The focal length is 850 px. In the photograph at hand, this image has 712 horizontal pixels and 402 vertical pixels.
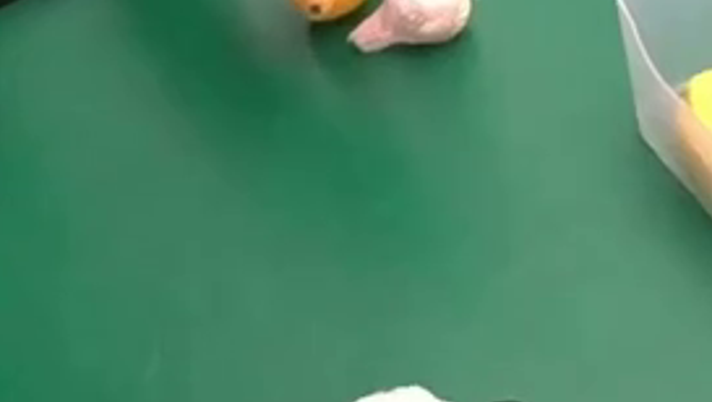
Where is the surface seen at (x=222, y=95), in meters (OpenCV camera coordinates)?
(-0.072, -0.057, 0.492)

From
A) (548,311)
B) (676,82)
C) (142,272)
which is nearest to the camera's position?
(548,311)

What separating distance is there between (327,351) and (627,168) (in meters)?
0.159

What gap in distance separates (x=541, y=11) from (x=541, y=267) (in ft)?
0.542

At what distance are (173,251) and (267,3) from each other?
0.180 metres

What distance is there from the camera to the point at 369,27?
46.8cm

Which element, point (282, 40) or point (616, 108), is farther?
point (282, 40)

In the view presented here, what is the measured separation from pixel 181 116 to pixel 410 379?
0.221m

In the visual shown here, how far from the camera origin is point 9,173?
0.500 metres

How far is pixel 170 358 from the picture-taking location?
1.271 feet

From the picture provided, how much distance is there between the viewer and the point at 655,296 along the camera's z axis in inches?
13.26

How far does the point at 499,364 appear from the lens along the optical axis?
1.111ft

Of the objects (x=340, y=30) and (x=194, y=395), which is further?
(x=340, y=30)

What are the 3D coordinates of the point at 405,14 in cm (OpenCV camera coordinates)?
(2.7, -9.5, 44.8)

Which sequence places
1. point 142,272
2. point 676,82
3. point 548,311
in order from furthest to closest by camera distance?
point 142,272
point 676,82
point 548,311

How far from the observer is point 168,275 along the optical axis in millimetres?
419

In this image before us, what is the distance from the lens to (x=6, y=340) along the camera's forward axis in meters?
0.422

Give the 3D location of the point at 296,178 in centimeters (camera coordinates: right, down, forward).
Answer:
(-2.9, -1.0, 43.6)

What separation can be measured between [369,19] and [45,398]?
0.249m

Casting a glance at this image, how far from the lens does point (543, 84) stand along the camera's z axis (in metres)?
0.428

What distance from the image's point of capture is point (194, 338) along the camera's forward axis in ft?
1.283

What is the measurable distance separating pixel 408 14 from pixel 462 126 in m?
0.067

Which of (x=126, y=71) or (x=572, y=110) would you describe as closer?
(x=572, y=110)
